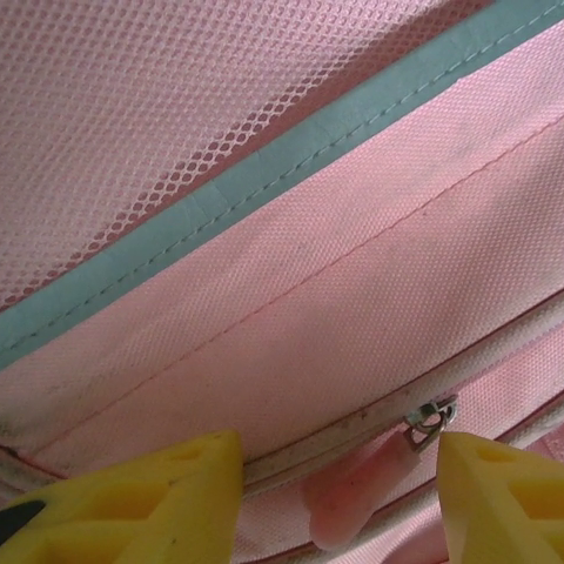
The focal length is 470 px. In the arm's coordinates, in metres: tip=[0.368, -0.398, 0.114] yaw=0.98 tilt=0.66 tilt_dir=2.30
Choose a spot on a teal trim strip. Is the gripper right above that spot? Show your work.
Teal trim strip: pixel (244, 182)
Spot straight below the gripper: (329, 444)
Gap right in the picture ≈ -0.021 m
Gap up in the picture ≈ 0.055 m
Picture right, in the arm's axes = (cos(yaw), sin(yaw)) = (cos(0.98), sin(0.98)) = (0.557, 0.830)
Picture up, in the arm's axes = (-sin(yaw), cos(yaw)) = (-0.830, 0.557)
Move = gap right × picture right + gap up × picture up = -0.021 × (0.557, 0.830) + 0.055 × (-0.830, 0.557) = (-0.057, 0.013) m
New position = tip + move = (0.368, -0.398) + (-0.057, 0.013) = (0.311, -0.385) m
Distance to move = √((-0.057)² + 0.013²) = 0.058 m
Lined up (within 0.02 m)? 0.058 ≥ 0.02, so no
